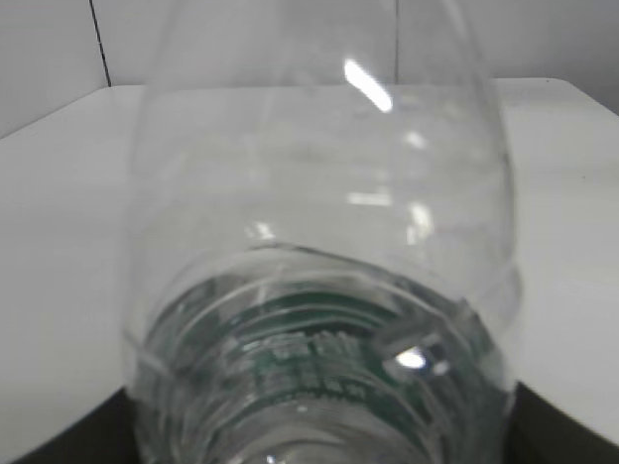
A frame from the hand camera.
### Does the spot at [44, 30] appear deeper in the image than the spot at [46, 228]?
Yep

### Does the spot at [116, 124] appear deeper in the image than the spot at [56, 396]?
Yep

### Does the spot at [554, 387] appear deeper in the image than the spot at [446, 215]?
Nope

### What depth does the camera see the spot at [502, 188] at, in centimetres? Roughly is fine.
34

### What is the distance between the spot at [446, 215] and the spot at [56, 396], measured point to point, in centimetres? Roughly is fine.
23

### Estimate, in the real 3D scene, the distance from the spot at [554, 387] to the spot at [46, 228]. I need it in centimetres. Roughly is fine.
30

